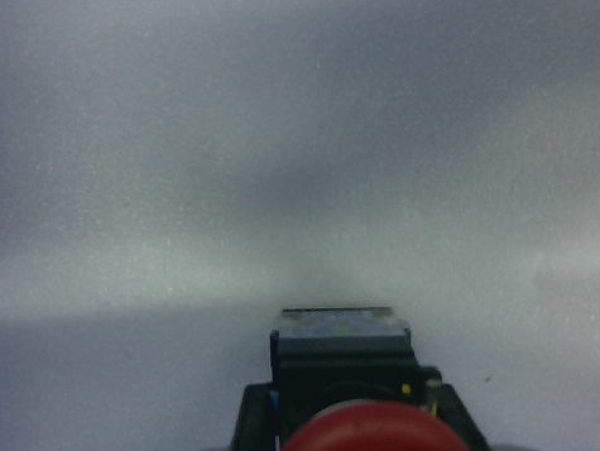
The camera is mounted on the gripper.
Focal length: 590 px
The estimated depth of the surface at x=385, y=101 from the camera is 18 centimetres.
The estimated depth of the surface at x=249, y=216 from the camera is 19 centimetres.
The estimated depth of the surface at x=571, y=86 from the camera is 18 centimetres.
The estimated depth of the surface at x=283, y=77 from the camera is 18 centimetres.
The estimated depth of the surface at x=161, y=94 from the camera is 18 centimetres.
The estimated depth of the surface at x=200, y=115 from the camera is 18 centimetres.
The 3D distance between the surface at x=385, y=101 and the surface at x=283, y=77 comes to 3 centimetres.
Measured in 3D, the distance from the surface at x=200, y=115 to the surface at x=249, y=216 is 4 centimetres.
